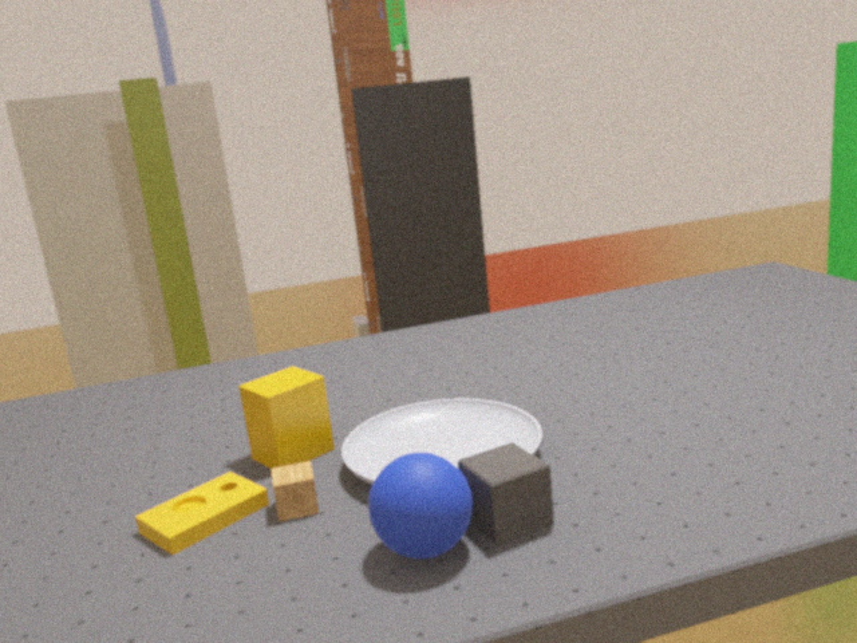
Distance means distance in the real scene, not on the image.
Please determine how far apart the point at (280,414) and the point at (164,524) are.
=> about 0.105 m
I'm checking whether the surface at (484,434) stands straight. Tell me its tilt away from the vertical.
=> about 88°
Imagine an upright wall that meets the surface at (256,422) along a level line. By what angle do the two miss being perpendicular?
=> about 90°
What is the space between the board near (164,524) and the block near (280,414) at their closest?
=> about 0.030 m
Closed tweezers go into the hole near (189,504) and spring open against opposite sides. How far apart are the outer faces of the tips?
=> about 0.021 m
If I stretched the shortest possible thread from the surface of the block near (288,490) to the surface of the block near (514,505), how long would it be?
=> about 0.091 m
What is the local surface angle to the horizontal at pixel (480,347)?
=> about 0°
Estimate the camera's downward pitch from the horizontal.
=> about 16°
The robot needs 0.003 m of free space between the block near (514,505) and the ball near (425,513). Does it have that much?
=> yes
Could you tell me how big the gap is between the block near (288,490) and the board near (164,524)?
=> about 0.005 m
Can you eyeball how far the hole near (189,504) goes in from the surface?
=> about 0.004 m
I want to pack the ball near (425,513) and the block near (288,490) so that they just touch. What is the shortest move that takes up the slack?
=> about 0.055 m
